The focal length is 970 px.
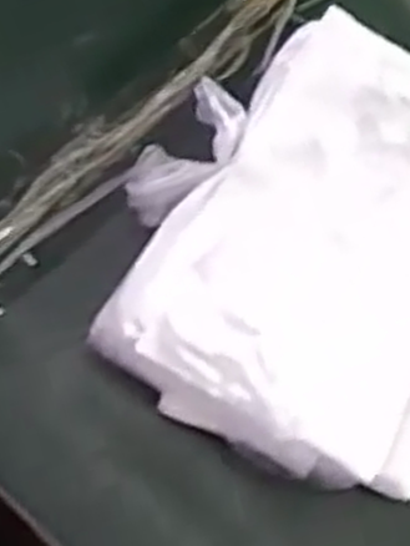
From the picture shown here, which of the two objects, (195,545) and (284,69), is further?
(284,69)

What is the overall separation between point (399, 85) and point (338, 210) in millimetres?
86

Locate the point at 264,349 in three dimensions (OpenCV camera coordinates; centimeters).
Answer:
(3.0, 3.9, 49.0)

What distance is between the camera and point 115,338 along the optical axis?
49.8 cm

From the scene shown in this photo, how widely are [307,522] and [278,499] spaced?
0.02m

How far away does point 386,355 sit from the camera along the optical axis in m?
0.50

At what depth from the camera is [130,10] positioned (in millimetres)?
625

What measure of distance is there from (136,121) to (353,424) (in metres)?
0.23

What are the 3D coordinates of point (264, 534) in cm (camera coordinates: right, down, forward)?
(3.1, 13.7, 51.3)

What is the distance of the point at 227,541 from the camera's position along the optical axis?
511 millimetres

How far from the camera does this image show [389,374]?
1.620 ft

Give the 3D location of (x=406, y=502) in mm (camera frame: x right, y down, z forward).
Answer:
(105, 119, 508)

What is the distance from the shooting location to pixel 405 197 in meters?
0.52

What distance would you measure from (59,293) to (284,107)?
0.16 m

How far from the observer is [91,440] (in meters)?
0.54

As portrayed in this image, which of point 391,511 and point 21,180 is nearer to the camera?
point 391,511

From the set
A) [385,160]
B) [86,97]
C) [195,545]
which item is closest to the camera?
[195,545]

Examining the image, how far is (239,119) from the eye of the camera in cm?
53.3

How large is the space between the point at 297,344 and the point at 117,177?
0.503 feet

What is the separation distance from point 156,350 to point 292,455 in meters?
0.09

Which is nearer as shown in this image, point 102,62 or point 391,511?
point 391,511

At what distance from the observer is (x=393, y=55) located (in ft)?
1.79

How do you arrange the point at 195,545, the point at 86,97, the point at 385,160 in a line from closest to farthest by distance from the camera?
the point at 195,545, the point at 385,160, the point at 86,97
